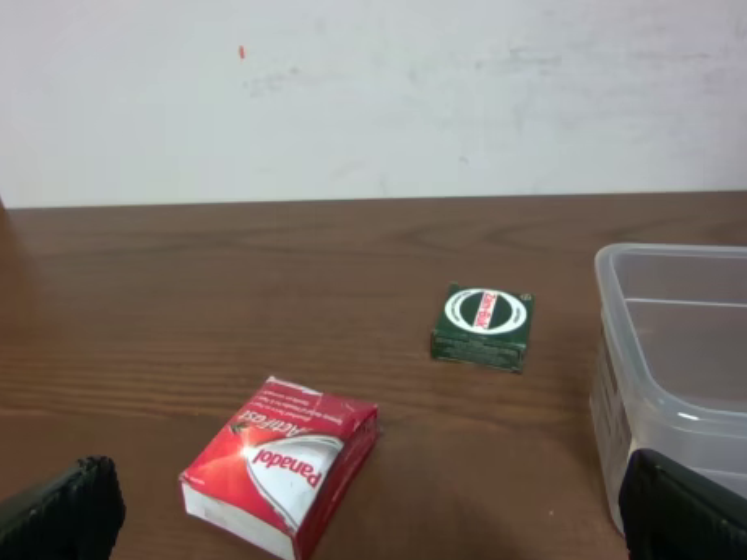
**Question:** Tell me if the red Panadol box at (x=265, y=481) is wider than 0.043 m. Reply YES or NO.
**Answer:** YES

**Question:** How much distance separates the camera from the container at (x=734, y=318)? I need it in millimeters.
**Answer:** about 303 mm

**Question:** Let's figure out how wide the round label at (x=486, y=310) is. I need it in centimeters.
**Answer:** about 5.5 cm

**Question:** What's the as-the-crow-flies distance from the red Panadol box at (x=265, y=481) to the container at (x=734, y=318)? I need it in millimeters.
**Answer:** about 278 mm

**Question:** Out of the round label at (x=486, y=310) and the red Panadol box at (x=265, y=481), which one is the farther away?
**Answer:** the round label

